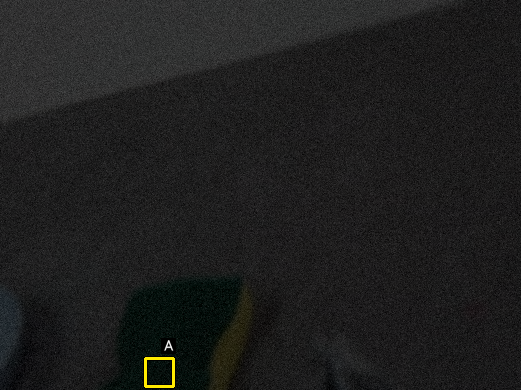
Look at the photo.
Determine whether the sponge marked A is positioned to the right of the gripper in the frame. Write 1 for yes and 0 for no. 0
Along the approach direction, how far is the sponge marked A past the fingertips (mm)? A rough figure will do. About 128 mm, forward only.
